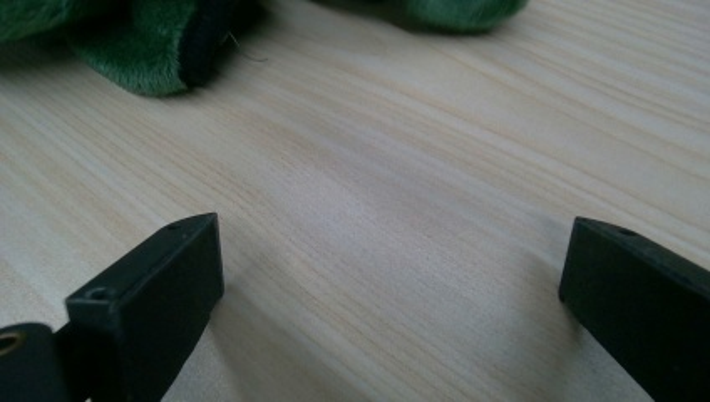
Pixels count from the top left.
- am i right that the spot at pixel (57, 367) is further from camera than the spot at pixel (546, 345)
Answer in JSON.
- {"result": false}
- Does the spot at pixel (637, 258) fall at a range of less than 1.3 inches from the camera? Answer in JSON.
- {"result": false}
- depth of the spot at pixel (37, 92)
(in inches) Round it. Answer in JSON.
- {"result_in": 5}
